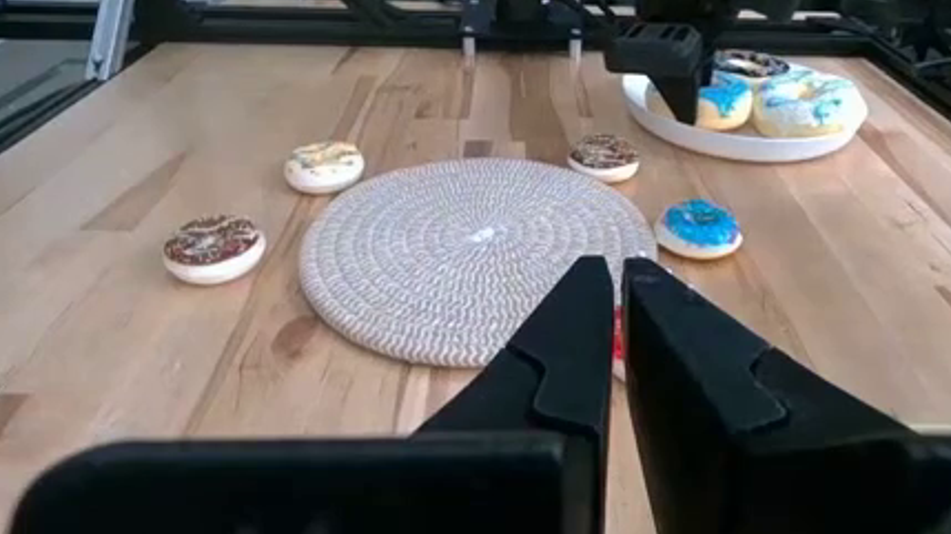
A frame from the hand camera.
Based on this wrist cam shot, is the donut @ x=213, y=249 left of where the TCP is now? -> Yes
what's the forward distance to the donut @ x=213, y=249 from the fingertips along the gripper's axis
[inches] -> 9.3in
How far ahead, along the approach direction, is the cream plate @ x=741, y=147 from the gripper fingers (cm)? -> 38.7cm
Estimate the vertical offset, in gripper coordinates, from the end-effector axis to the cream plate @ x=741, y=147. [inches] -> Down: 4.5in
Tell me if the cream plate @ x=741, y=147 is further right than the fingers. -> Yes
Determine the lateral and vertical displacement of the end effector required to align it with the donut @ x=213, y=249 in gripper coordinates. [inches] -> Left: 7.4in, then down: 4.6in
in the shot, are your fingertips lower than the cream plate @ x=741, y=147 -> Yes
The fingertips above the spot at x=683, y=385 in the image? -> Yes
